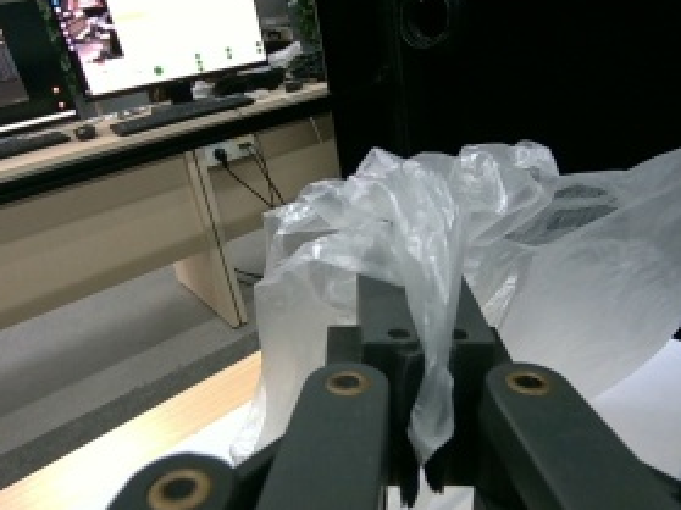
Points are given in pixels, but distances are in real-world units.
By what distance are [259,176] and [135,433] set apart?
1331mm

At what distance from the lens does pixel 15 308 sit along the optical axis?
152.8cm

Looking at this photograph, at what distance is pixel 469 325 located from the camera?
8.8 cm

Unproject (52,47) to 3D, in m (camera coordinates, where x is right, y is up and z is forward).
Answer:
(-0.908, 0.655, 1.707)

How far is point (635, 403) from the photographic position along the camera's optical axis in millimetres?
445

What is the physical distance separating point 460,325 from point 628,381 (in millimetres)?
465

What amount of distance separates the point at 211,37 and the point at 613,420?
1.757 meters

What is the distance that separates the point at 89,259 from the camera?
160.9 centimetres

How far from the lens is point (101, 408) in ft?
5.596

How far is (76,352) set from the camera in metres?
2.037

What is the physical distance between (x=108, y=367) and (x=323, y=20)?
138.5 cm

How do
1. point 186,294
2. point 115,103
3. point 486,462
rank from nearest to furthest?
1. point 486,462
2. point 115,103
3. point 186,294

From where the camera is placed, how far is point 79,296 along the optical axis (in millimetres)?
1624

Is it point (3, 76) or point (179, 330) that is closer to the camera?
point (3, 76)

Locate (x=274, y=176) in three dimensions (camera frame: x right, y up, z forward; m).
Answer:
(-0.225, 0.269, 1.845)

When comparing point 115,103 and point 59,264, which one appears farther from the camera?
point 115,103

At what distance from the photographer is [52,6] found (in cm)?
162.7

